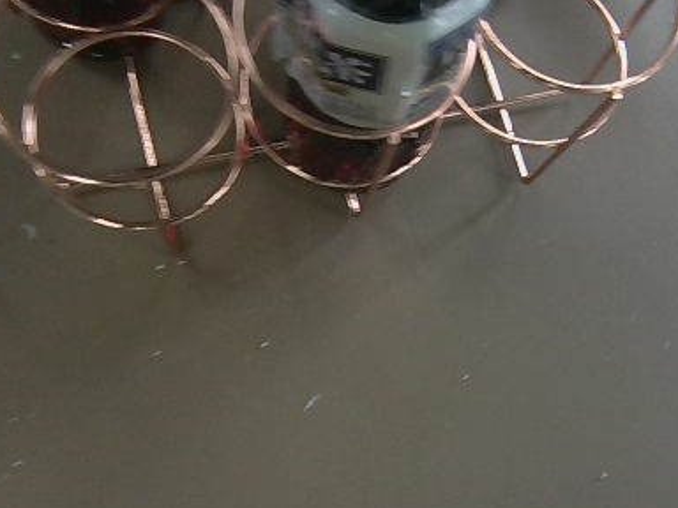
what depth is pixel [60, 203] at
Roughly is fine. 39 centimetres
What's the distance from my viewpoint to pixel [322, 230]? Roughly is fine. 40 centimetres
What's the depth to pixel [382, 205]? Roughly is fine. 40 centimetres
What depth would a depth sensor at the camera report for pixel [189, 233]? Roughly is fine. 39 centimetres
